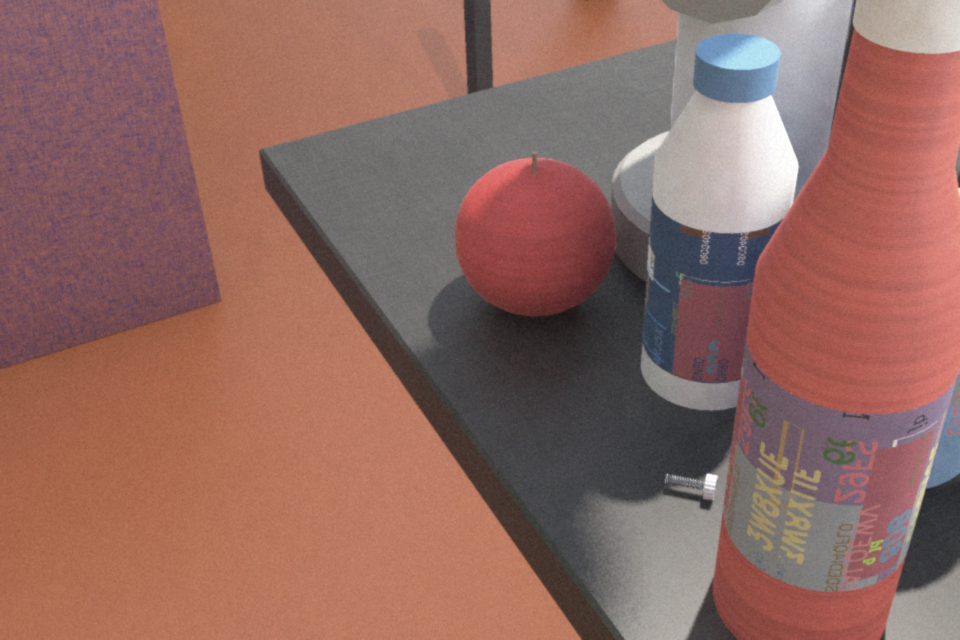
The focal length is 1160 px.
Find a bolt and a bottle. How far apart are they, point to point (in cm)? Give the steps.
Bolt: pixel (692, 483), depth ≈ 44.9 cm
Bottle: pixel (714, 221), depth ≈ 43.3 cm
Difference across the image ≈ 10.0 cm
Depth difference = 44.9 - 43.3 = 1.6 cm
Distance = √(difference across the image² + depth difference²) = √(10.0² + 1.6²) = 10.1 cm
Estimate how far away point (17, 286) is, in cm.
173.8
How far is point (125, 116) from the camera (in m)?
1.671
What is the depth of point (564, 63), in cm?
258.0
